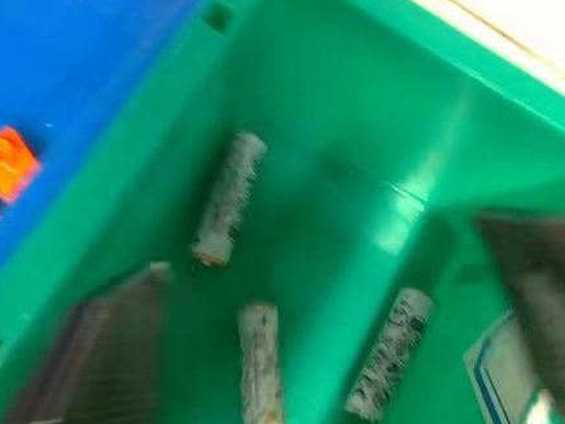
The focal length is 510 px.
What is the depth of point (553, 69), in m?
0.25
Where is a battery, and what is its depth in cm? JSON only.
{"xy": [218, 228], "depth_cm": 18.3}
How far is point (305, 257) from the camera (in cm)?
19.9
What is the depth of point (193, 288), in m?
0.19
